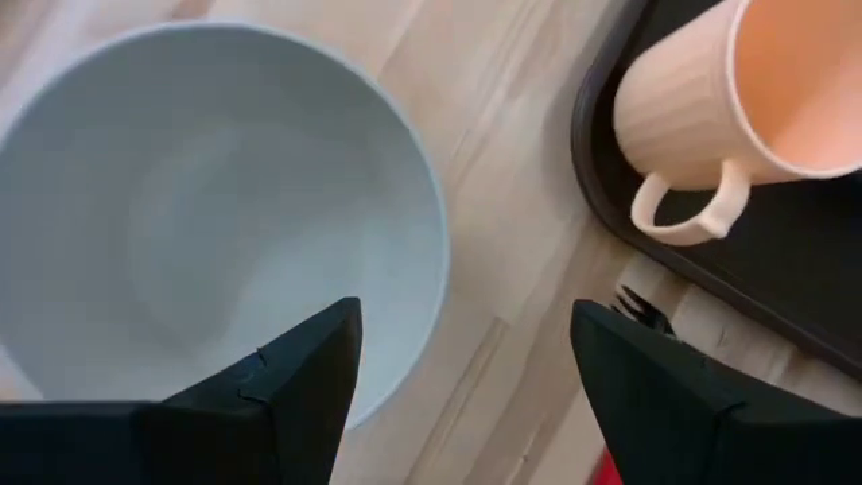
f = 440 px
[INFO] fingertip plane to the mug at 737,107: 77 millimetres.
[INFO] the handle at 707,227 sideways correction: 104 millimetres right.
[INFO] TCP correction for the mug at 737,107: 106 millimetres right and 49 millimetres up.
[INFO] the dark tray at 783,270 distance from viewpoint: 278 millimetres.
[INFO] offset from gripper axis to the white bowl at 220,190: 122 millimetres left and 5 millimetres up.
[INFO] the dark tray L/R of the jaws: Right.
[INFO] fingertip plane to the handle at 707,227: 76 millimetres.
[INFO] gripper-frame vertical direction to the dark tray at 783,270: Down.
